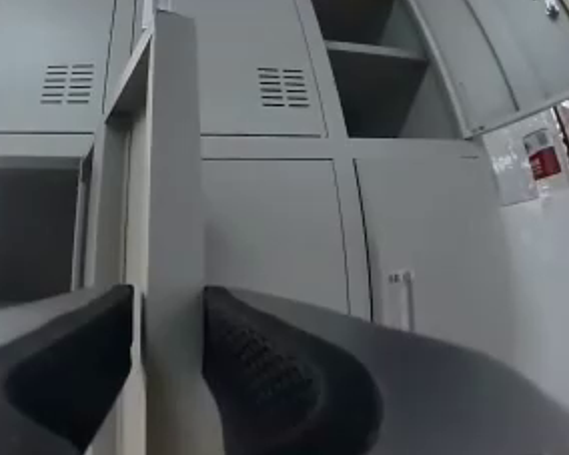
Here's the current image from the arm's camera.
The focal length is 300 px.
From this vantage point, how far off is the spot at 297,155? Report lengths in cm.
Approx. 38.8 cm.
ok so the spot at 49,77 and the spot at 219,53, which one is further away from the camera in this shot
The spot at 219,53.
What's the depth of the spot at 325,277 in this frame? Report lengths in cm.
Approx. 38.4 cm.
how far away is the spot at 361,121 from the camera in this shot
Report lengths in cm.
Approx. 78.4 cm.
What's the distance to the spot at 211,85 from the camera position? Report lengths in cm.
Approx. 35.5 cm.
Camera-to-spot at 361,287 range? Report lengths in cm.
Approx. 40.2 cm.
